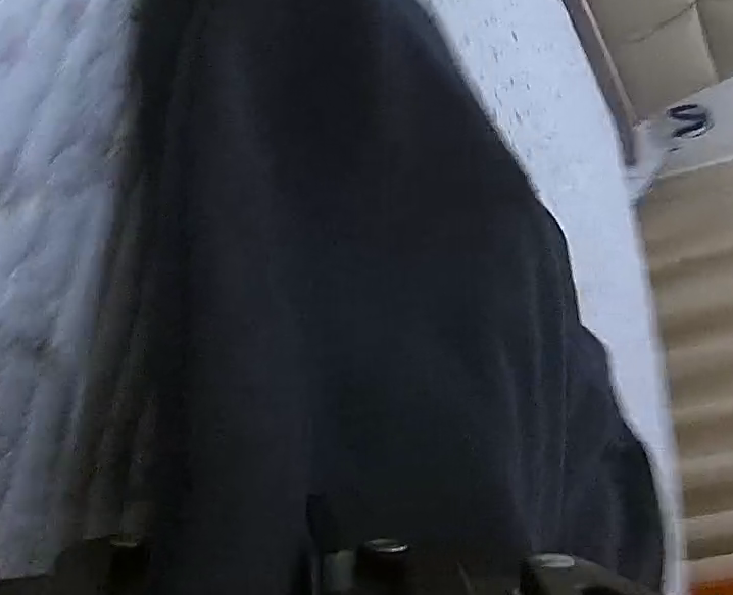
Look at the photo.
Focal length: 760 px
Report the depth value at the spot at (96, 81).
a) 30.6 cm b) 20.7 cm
b
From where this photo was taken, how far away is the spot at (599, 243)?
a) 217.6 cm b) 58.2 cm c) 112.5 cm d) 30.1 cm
c
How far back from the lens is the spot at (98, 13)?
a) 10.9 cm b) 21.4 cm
b
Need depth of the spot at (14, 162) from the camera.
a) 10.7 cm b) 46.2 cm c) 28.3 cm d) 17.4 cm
d
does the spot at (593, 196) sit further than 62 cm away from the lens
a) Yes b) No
a
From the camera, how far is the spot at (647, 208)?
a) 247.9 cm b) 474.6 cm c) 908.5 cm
a
